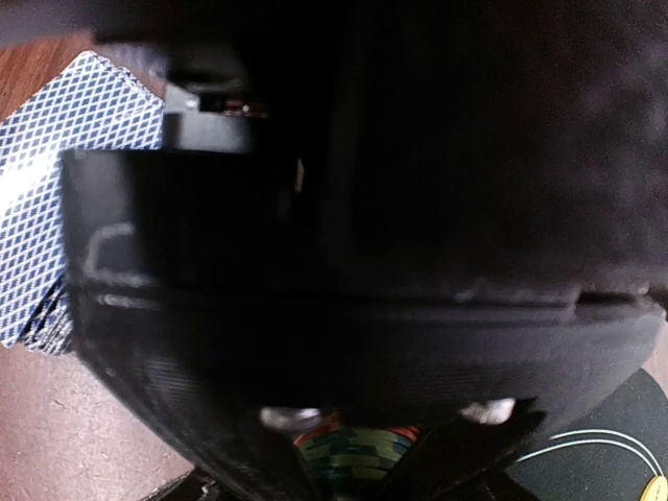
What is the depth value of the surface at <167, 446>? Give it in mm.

89 mm

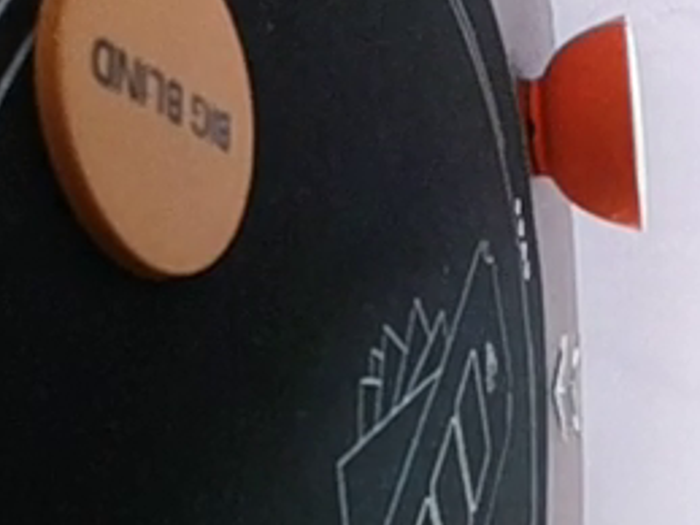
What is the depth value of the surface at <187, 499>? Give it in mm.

123 mm

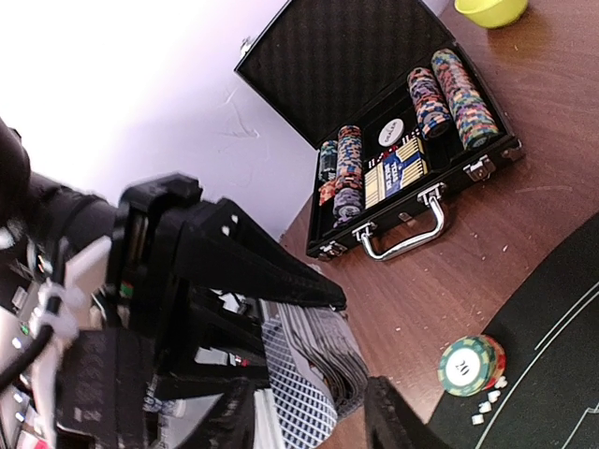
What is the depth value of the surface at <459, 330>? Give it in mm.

232 mm

